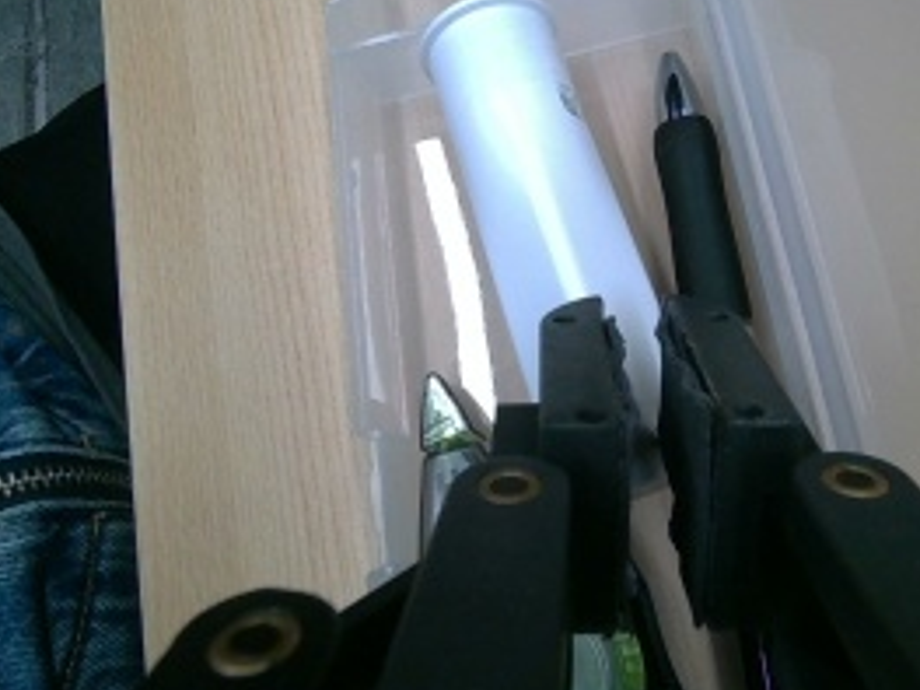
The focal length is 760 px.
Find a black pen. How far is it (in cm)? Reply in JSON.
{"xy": [697, 211], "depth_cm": 13.8}
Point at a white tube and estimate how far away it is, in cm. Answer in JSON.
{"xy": [536, 180], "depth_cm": 11.7}
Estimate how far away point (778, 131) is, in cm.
14.4
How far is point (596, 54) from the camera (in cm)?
15.5
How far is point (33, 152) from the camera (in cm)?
27.2
